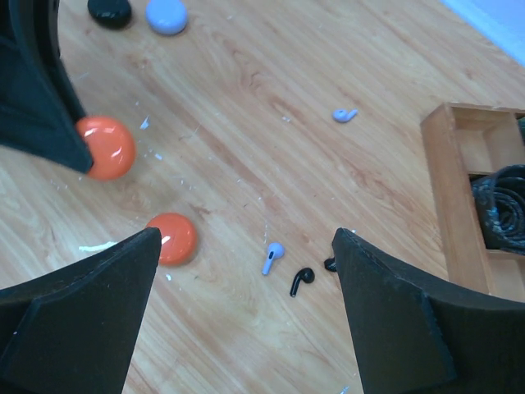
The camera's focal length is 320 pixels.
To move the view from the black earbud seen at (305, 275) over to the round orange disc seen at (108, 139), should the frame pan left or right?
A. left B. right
A
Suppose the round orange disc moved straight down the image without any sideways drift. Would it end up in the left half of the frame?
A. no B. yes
B
